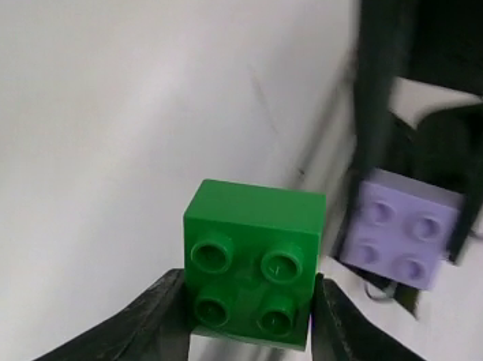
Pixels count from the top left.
<question>Measure the width of the green brick at (253, 252) from the image. A rough figure will do.</question>
<answer>32 millimetres.</answer>
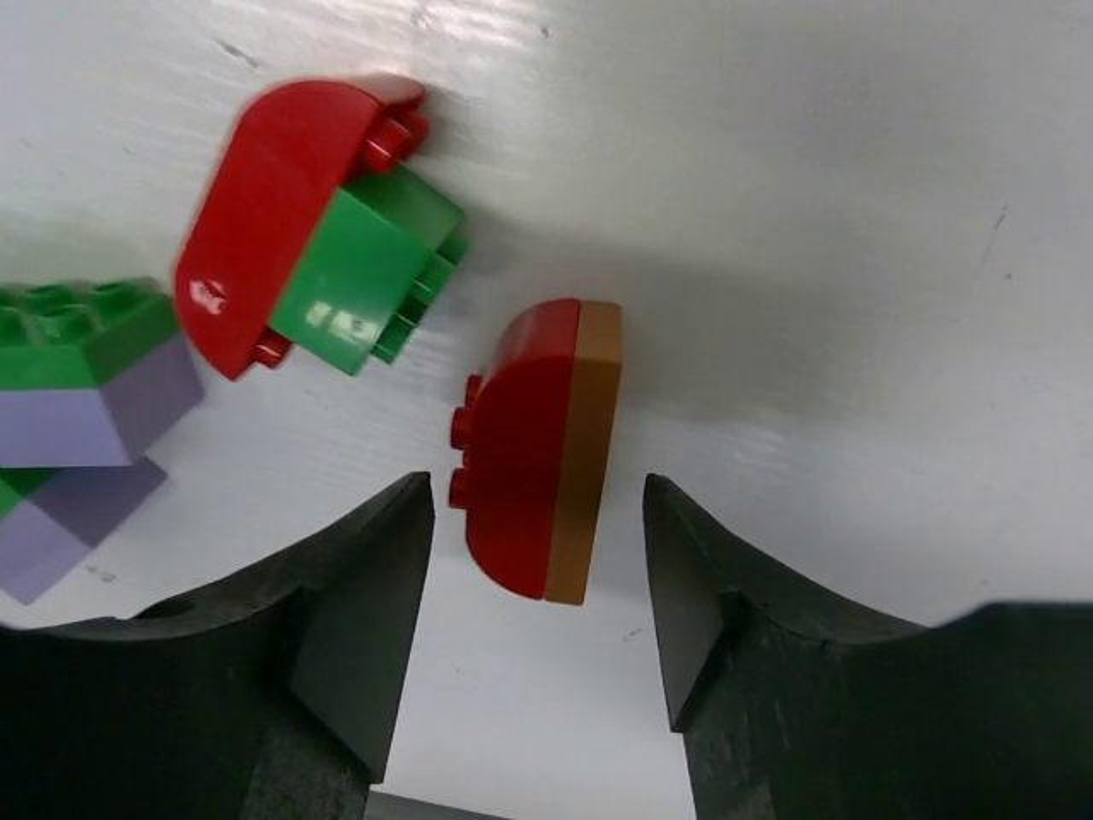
<question>Measure the width of the red-and-green lego at (316, 274) from the image. A rough figure will do.</question>
<answer>49 millimetres.</answer>
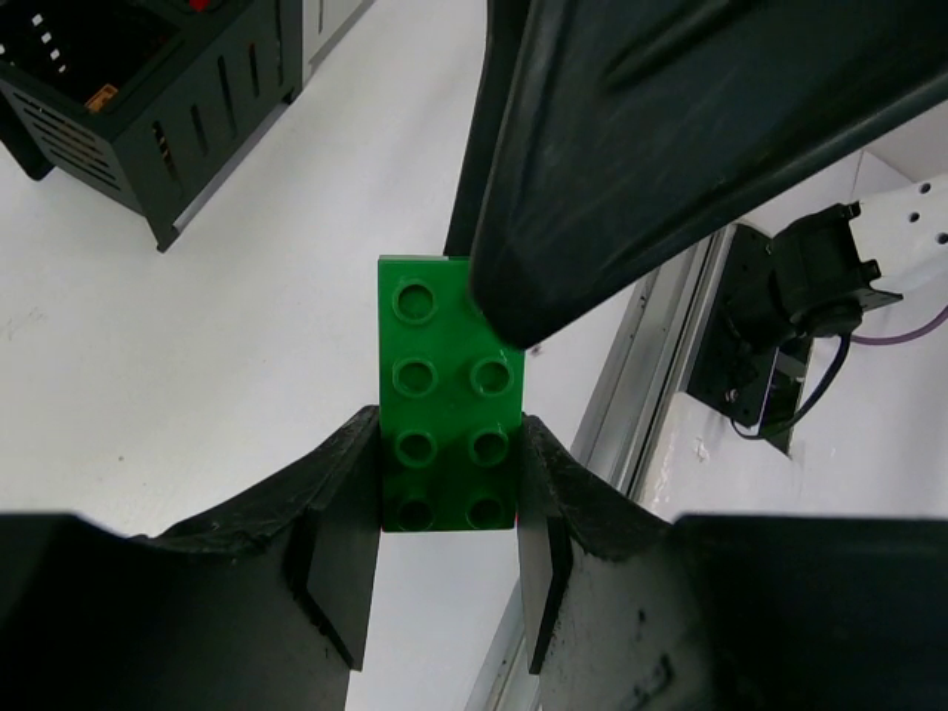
<question>Measure the width of the green lego at (446, 372) from the image. A rough figure will do.</question>
<answer>32 millimetres.</answer>
